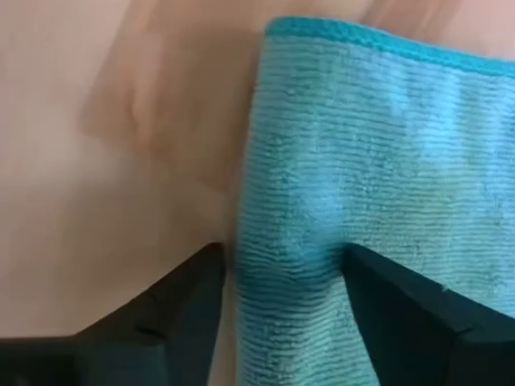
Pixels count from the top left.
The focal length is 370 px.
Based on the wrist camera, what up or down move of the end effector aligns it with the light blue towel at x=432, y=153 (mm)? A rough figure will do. 31 up
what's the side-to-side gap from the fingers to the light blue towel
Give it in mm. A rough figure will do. 40 right
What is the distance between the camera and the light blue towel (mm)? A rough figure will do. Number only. 106
